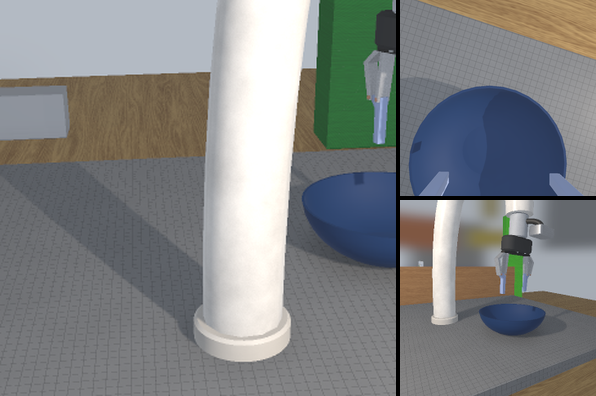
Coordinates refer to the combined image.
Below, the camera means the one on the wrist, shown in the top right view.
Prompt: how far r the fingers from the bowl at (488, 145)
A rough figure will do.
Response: 4 inches

